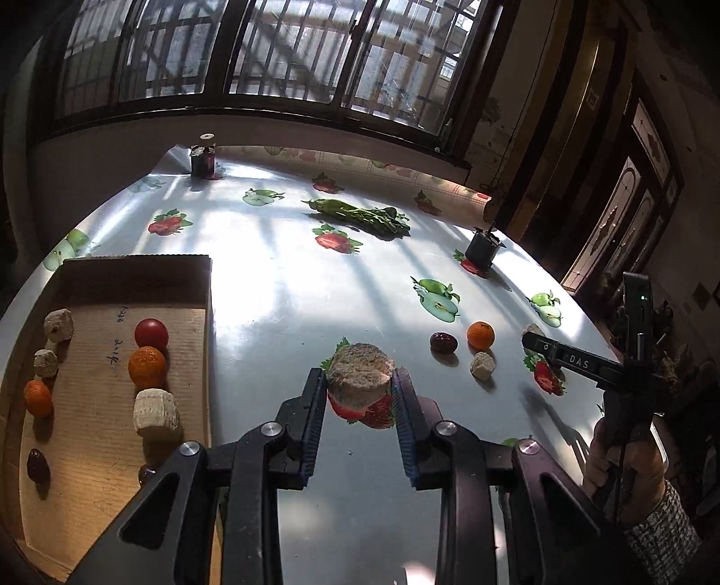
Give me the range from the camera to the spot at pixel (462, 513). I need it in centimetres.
4.6 centimetres

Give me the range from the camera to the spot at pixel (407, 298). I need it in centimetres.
34.7 centimetres

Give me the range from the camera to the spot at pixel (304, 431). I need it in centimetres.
7.8 centimetres

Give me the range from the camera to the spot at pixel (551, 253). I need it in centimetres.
134.3 centimetres

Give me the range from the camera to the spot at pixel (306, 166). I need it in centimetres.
60.1 centimetres

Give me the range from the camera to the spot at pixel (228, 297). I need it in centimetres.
26.4 centimetres

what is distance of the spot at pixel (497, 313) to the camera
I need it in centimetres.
38.6 centimetres

